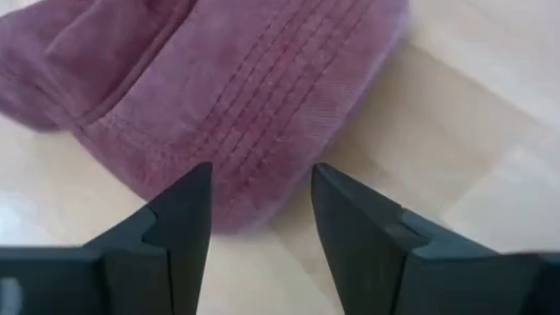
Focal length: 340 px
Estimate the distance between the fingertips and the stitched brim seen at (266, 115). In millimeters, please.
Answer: 26 mm.
